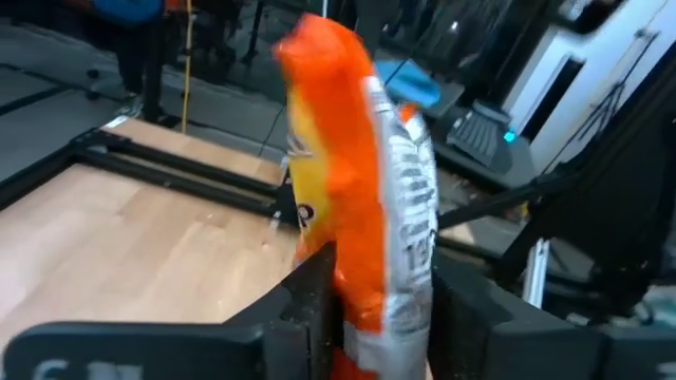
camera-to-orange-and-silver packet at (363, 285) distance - 8.4 cm
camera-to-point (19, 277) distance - 34.4 cm
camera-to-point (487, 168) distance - 89.9 cm
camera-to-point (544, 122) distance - 273.1 cm
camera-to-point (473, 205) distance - 54.0 cm
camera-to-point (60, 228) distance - 40.5 cm
